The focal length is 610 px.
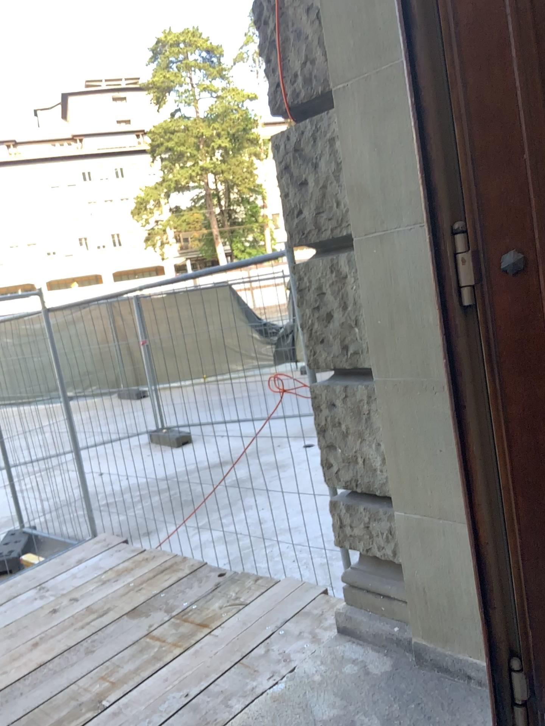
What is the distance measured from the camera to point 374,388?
7.50 ft

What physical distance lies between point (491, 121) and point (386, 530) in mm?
1551

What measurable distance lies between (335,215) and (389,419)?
793 millimetres

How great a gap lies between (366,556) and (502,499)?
90 cm

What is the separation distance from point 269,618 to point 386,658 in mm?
657

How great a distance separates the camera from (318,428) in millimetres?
2559

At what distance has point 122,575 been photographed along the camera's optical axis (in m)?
3.59

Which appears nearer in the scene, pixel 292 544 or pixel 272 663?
pixel 272 663

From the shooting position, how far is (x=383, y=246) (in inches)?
82.0

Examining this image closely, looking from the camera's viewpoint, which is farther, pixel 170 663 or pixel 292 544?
pixel 292 544

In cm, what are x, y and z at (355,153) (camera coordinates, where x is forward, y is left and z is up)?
(211, -29, 70)

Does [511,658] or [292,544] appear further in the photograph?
[292,544]

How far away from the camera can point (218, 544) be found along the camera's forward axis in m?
4.57

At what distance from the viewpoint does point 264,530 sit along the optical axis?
4.64 meters

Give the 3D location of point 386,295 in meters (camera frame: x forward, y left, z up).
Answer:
(2.12, -0.40, 0.21)

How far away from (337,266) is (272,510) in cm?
311

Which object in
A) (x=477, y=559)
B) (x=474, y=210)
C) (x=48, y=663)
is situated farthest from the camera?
(x=48, y=663)

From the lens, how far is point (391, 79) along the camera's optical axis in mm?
1907

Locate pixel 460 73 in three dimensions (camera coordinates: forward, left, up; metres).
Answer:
(1.61, -0.50, 0.74)

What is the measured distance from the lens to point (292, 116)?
2.30 metres

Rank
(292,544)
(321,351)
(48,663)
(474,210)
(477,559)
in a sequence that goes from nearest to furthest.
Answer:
(474,210) < (477,559) < (321,351) < (48,663) < (292,544)

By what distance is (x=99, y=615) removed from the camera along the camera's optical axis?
10.4 ft

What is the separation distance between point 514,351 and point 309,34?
4.47ft
